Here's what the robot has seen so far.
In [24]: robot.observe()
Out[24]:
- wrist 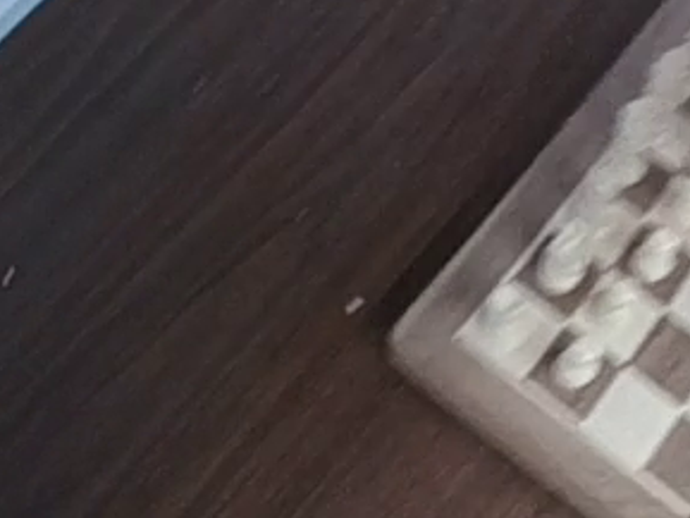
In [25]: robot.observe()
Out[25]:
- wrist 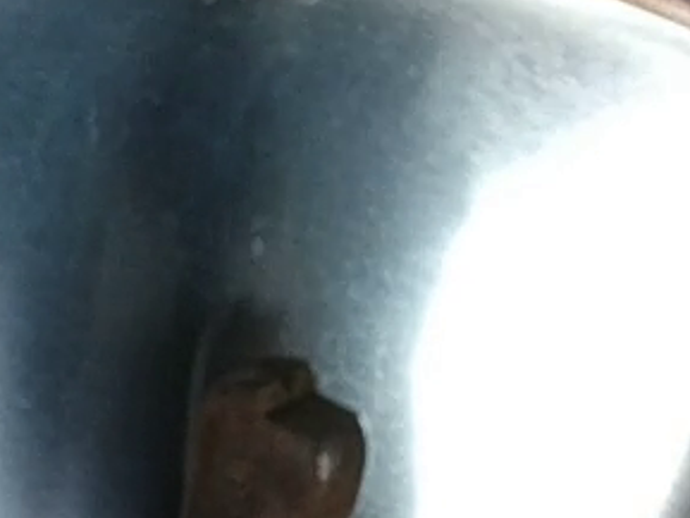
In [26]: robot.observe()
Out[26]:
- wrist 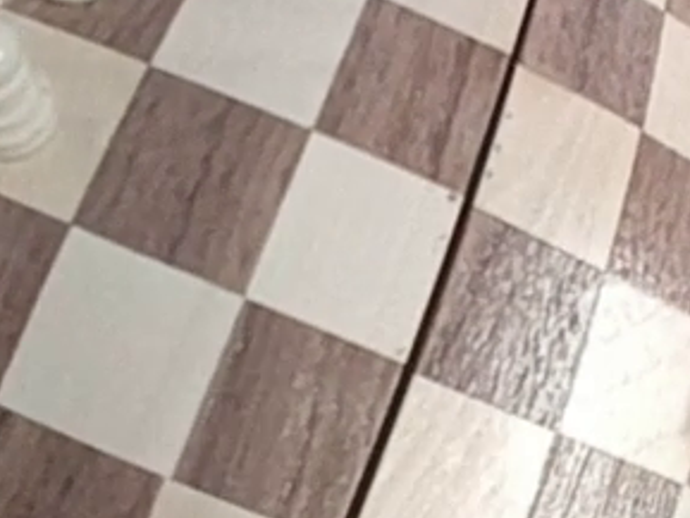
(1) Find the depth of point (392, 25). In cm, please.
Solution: 14.2 cm
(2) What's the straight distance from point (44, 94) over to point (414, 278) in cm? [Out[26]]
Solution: 6.6 cm
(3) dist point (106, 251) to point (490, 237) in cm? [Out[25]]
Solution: 3.9 cm
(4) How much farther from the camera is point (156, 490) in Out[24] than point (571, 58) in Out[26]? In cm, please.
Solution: 18.7 cm
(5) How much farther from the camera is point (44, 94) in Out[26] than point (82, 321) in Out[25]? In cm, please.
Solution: 3.9 cm
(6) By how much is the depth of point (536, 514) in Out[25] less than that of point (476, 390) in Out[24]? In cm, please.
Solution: 22.2 cm
